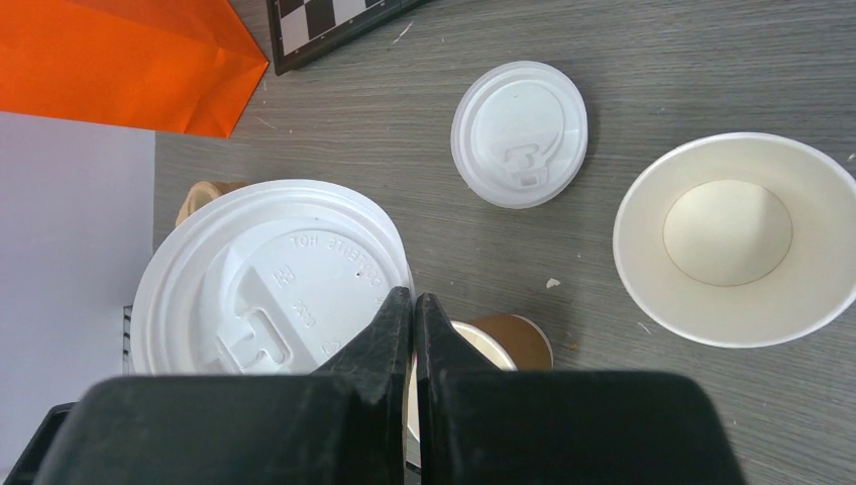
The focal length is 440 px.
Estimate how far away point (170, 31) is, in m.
0.381
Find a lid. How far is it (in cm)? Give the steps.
Position in the image: (521, 121)
Opposite edges: (519, 62), (519, 208)
Size in pixels = 208 - 62 = 146 px
True size ~ 9.4 cm
Depth = focal length * true size / size in pixels = 440 * 9.4 / 146 = 28.3 cm
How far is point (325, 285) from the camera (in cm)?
16.0
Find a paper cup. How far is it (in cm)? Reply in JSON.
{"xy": [735, 232], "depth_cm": 24.5}
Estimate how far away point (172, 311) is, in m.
0.152
